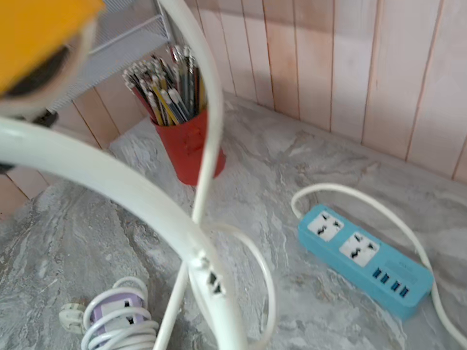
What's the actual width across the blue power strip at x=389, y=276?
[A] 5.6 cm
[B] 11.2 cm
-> A
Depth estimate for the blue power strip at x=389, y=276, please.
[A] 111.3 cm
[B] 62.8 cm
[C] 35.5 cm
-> C
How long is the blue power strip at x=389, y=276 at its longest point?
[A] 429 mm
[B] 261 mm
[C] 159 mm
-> C
